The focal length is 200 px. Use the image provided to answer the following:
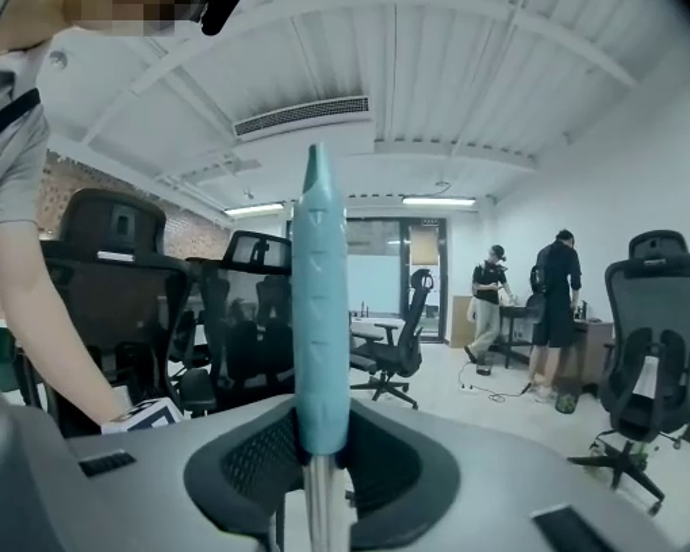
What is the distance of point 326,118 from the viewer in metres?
1.74

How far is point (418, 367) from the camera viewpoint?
148.2cm

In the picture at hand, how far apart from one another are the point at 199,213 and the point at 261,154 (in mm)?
2233

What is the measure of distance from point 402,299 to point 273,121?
369.9cm

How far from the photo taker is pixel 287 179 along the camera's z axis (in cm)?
315.6

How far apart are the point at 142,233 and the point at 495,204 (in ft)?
15.70

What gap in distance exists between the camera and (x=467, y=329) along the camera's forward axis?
345.1 centimetres

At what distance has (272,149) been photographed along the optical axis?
212.9cm

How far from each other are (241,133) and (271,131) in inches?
12.62

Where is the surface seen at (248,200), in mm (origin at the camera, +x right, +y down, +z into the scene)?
(-1969, -1595, 3875)

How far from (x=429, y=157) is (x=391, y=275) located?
94.05 inches

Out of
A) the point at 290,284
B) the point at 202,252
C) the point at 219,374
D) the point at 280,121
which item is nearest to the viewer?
the point at 219,374

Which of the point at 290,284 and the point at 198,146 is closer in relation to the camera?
the point at 290,284

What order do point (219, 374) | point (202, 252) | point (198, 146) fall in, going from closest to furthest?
1. point (219, 374)
2. point (198, 146)
3. point (202, 252)

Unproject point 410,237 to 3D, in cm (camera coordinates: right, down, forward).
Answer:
(139.2, -82.6, 428.2)

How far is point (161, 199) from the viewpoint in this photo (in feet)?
8.45

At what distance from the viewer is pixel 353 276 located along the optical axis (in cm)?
438.7

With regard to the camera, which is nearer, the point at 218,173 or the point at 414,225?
the point at 218,173

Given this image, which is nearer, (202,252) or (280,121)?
(280,121)

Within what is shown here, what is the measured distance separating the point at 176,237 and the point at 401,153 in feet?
12.55

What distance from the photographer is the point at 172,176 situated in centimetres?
241.6

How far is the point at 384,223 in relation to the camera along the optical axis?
4.40 m

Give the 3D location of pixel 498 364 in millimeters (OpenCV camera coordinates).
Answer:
(2265, 1227, 2472)
